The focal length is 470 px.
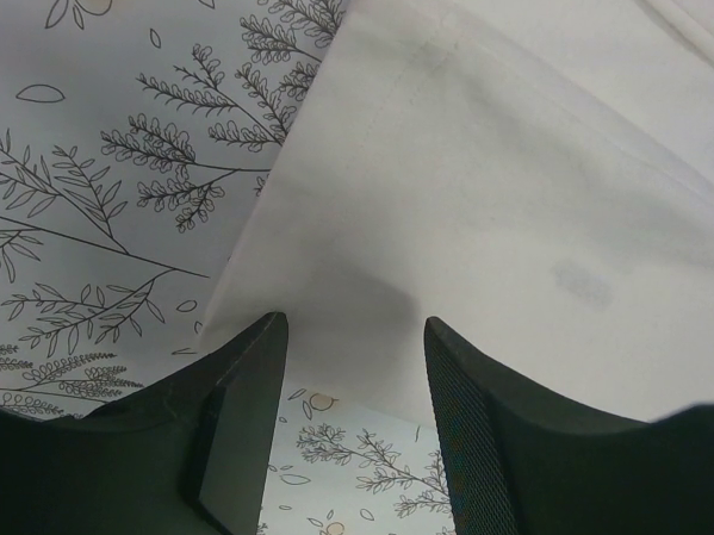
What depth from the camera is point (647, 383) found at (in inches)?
7.33

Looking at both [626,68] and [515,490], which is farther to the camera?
[626,68]

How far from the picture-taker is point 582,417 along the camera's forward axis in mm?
70

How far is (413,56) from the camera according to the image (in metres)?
0.134

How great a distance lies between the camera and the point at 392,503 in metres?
0.188

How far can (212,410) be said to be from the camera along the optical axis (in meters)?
0.079

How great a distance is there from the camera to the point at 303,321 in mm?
155

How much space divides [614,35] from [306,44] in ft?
0.305

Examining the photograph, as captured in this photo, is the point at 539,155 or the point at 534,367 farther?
the point at 534,367

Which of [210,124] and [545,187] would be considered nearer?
[210,124]

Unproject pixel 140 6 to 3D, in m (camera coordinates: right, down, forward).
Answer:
(-0.056, -0.068, 0.120)

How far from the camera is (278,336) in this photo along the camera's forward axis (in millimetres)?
138

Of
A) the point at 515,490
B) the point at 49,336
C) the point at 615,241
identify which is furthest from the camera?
the point at 615,241

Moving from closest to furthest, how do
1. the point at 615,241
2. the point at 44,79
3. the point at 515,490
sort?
the point at 515,490 < the point at 44,79 < the point at 615,241

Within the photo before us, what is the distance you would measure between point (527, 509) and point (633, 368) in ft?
0.489

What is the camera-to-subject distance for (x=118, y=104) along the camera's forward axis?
0.126 meters

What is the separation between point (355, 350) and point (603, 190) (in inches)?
3.94

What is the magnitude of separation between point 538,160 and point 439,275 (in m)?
0.049

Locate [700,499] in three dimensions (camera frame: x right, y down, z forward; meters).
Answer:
(0.025, 0.017, 0.034)

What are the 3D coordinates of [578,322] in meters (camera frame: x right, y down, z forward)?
(0.082, 0.020, 0.172)

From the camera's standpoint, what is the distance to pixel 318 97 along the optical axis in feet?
0.440

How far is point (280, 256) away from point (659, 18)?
0.447ft
